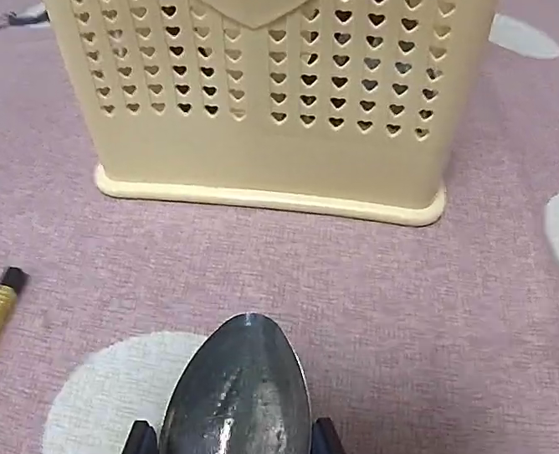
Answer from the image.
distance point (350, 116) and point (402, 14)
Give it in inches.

1.5 in

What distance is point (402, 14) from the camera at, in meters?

0.128 m

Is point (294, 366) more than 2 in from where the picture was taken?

Yes

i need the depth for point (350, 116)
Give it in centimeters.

15.5 cm

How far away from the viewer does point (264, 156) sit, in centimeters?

17.2 cm

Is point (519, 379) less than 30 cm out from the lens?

Yes

